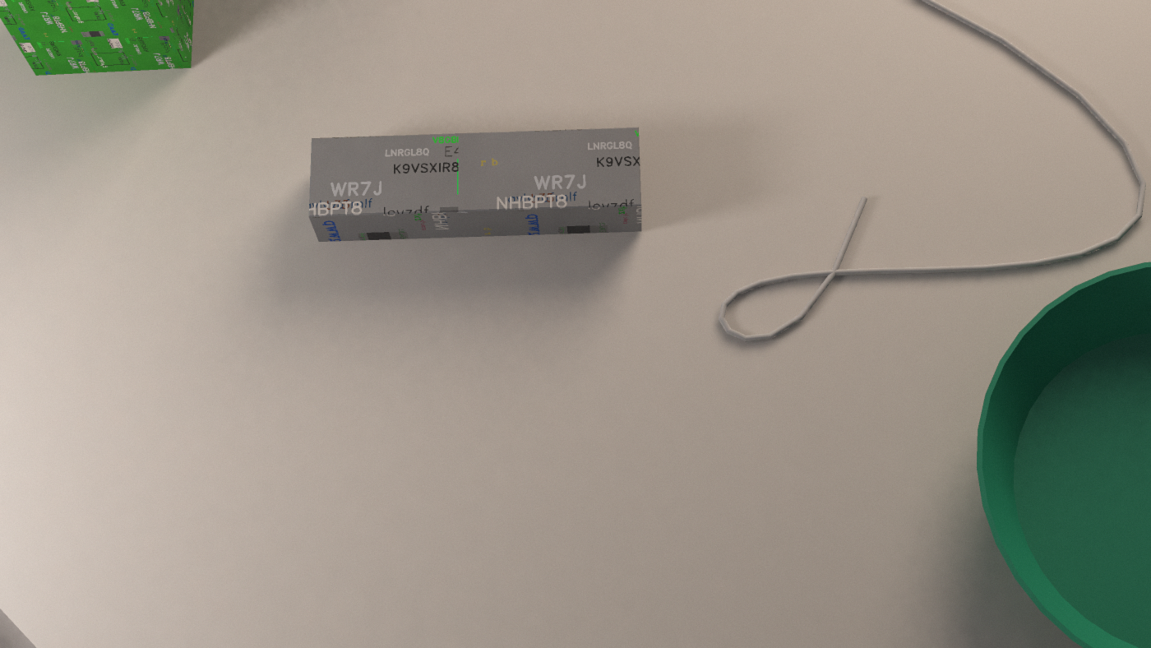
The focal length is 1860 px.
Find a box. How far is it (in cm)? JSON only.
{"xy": [475, 184], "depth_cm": 106.5}
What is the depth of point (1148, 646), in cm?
98.8
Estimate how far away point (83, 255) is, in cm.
109.8
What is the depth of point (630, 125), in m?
1.116
